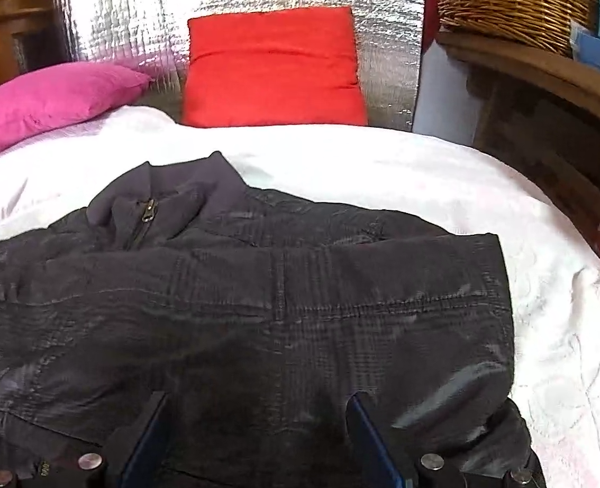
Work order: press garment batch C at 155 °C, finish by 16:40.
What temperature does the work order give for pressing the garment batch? The work order gives a pressing temperature of 155 °C.
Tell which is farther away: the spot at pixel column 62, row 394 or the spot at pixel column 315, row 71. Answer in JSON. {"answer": "spot at pixel column 315, row 71"}
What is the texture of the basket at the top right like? It has a woven texture, like wicker.
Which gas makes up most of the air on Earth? Nitrogen
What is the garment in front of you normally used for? It is normally worn over other clothes to keep a person warm.
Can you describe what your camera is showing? A dark jacket lies folded on a bed with a pale cover, with a red cushion and a pink pillow behind it, a shiny silvery surface at the back and a woven basket on a wooden shelf to the right.
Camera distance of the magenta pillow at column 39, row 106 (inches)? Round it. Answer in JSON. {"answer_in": 14}
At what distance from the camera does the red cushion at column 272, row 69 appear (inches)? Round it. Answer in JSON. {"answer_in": 25}
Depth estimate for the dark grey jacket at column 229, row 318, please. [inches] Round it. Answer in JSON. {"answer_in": 6}
